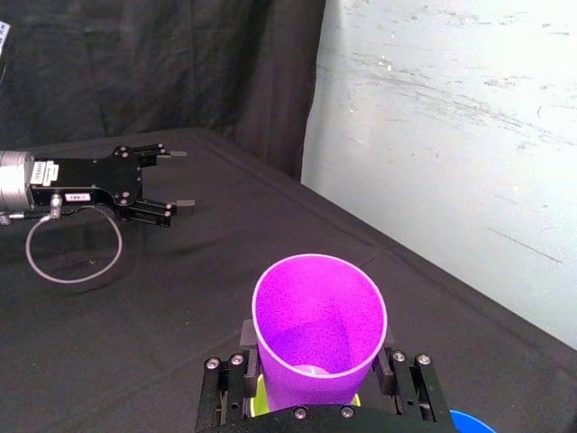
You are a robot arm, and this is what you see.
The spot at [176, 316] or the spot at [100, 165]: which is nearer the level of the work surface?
the spot at [176, 316]
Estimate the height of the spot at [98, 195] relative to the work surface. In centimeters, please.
9.8 centimeters
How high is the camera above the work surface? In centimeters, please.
27.7 centimeters
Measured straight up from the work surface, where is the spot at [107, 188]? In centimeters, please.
10.6 centimeters
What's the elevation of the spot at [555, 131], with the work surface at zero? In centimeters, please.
14.8 centimeters
